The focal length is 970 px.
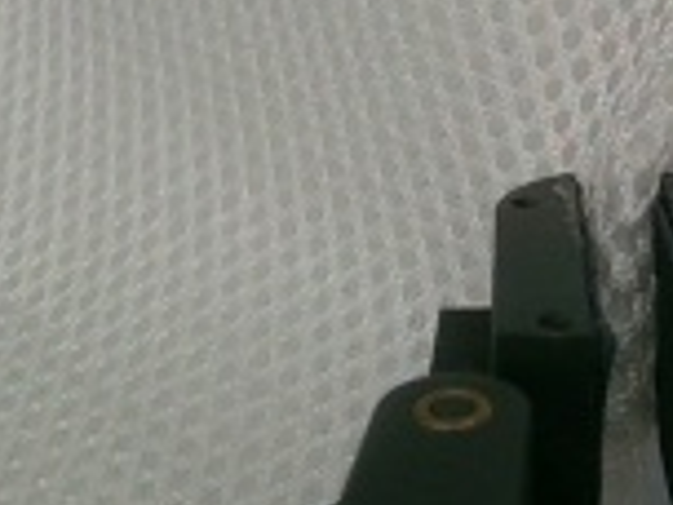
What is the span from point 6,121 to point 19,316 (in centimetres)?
4.0

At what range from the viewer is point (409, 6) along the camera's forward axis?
0.14m

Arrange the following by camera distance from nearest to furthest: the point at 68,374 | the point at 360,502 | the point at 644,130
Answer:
the point at 360,502
the point at 644,130
the point at 68,374

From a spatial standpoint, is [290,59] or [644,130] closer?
[644,130]

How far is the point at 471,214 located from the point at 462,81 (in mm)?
20

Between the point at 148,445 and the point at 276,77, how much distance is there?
0.06 metres

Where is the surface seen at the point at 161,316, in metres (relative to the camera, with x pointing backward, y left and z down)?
(-0.138, 0.022, 0.008)

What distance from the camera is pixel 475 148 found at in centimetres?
12.1

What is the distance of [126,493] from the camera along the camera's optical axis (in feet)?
0.41

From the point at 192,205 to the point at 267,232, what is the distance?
0.048ft

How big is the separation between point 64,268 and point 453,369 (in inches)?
3.29

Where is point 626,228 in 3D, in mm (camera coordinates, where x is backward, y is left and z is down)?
(-96, -30, -2)

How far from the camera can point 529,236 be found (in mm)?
88

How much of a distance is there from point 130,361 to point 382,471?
0.255 ft

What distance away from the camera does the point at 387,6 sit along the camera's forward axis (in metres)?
0.14

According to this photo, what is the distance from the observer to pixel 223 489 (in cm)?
11.8

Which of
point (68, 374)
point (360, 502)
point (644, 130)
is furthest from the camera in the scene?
point (68, 374)

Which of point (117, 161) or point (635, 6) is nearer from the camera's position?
point (635, 6)

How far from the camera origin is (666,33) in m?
0.11

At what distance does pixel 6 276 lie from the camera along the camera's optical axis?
0.508ft

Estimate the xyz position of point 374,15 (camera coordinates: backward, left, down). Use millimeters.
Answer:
(-143, -6, -35)

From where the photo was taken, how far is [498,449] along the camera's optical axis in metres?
0.06
